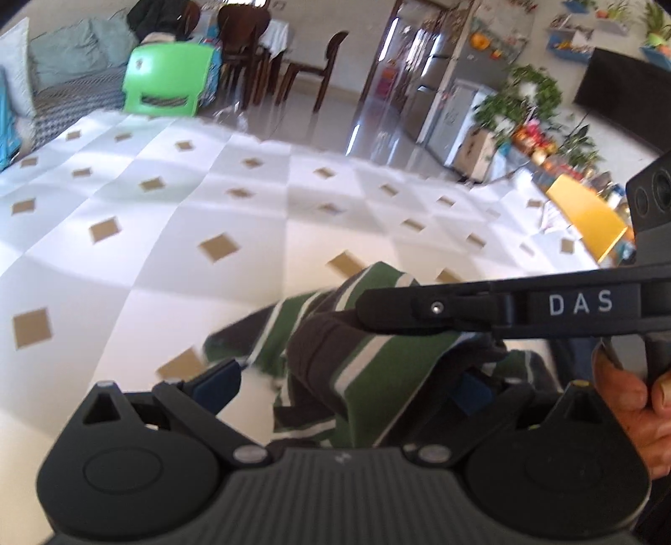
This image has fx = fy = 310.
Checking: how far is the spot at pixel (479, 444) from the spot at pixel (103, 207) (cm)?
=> 51.9 centimeters
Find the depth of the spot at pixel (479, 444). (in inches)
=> 2.5 inches
